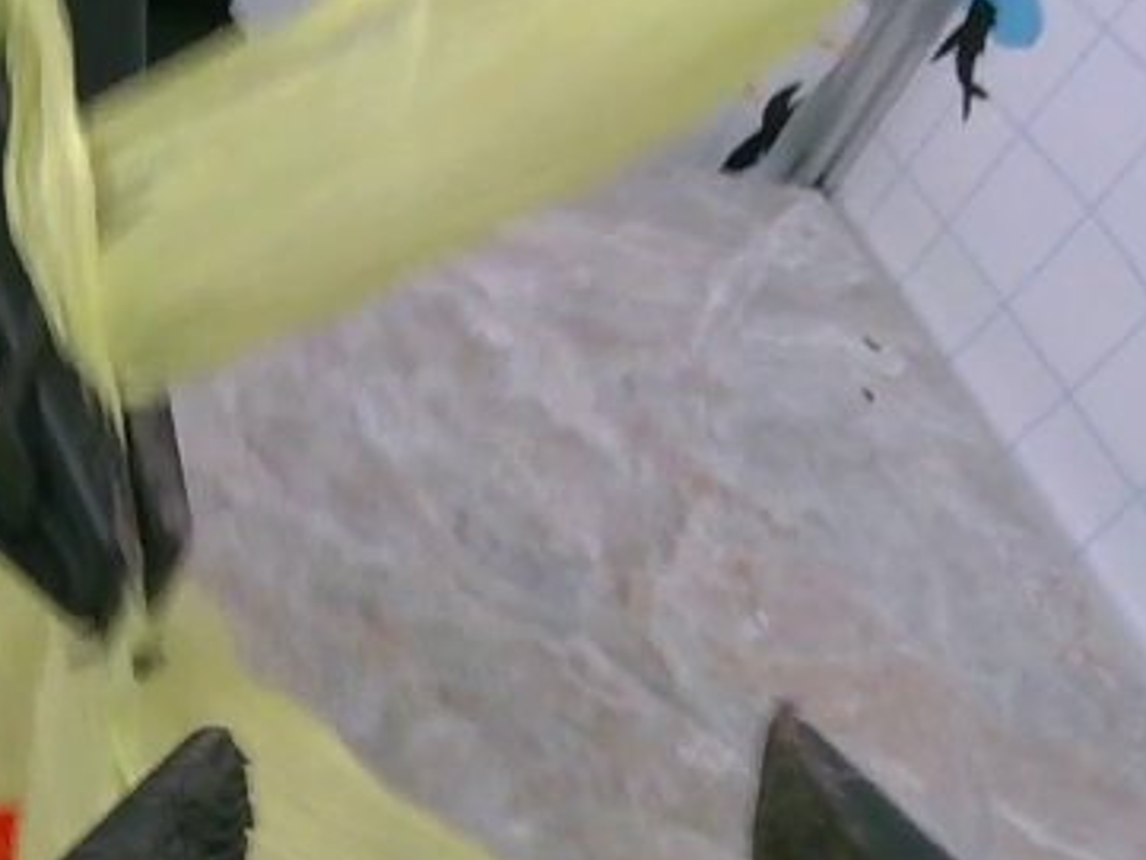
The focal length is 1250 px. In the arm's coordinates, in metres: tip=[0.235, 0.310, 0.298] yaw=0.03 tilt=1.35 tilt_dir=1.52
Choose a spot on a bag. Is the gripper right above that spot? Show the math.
Bag: at (242, 195)
Where the gripper would land: below the image
Gap right in the image ≈ -0.030 m
Gap up in the image ≈ 0.056 m
Image right, in the arm's axes = (cos(yaw), sin(yaw)) = (cos(0.03), sin(0.03)) = (1.000, 0.030)
Image up, in the arm's axes = (-sin(yaw), cos(yaw)) = (-0.030, 1.000)
Move = gap right × image right + gap up × image up = -0.030 × (1.000, 0.030) + 0.056 × (-0.030, 1.000) = (-0.032, 0.055) m
New position = tip + move = (0.235, 0.310) + (-0.032, 0.055) = (0.203, 0.365) m
Distance to move = √((-0.032)² + 0.055²) = 0.064 m
Lined up (within 0.02 m)? 0.064 ≥ 0.02, so no
